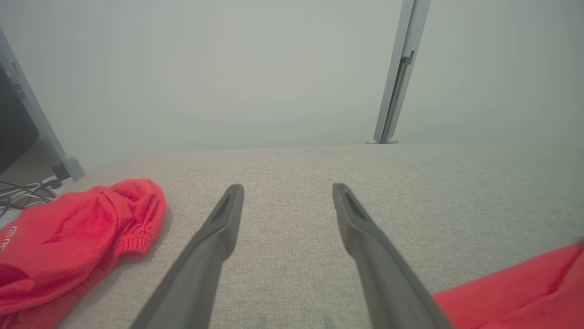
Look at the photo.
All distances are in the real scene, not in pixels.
Q: Estimate the distance that separates the spot at 246,311 and the spot at 518,148.
A: about 55.5 cm
Q: Using depth, how far is the spot at 467,156 from the spot at 140,283?
A: about 48.1 cm
Q: Depth reading at the spot at 308,114?
A: about 66.0 cm
Q: Need depth of the spot at 518,148 from the camera.
A: about 41.5 cm
Q: If you measured straight from the spot at 507,131 to the spot at 228,83 with a ruler, what would you get?
A: about 93.8 cm
Q: Is the spot at 467,156 more distant from the camera than 20 cm? Write 1 for yes and 0 for no.
A: 1
Q: What's the distance from my viewpoint to the spot at 228,83?
A: about 58.9 cm
Q: In terms of distance to the camera, which is greater: the spot at 507,131 or the spot at 140,283?
A: the spot at 507,131
